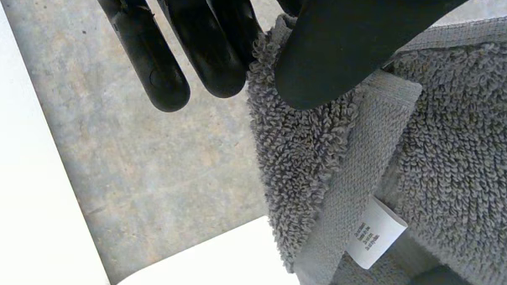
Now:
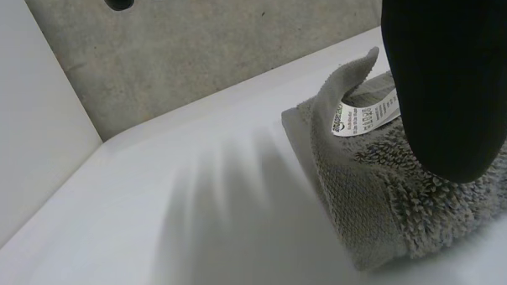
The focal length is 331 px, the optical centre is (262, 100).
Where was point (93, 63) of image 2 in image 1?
[111, 207]
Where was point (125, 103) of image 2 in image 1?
[136, 245]
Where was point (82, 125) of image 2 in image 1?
[94, 271]
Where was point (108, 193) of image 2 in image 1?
out of view
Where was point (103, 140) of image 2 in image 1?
[112, 284]
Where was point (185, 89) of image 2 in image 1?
[192, 231]
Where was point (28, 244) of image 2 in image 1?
out of view
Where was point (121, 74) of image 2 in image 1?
[135, 217]
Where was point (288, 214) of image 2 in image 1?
out of view
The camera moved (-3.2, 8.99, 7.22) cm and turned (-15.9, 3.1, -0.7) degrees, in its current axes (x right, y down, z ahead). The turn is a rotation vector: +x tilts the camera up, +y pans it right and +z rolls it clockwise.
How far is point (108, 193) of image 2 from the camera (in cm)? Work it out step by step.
Same point in image 1: out of view, so can't triangulate
Depth by eye ≈ 33.8 cm
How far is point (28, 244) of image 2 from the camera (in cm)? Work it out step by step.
Same point in image 1: out of view, so can't triangulate
Depth by eye ≈ 29.2 cm
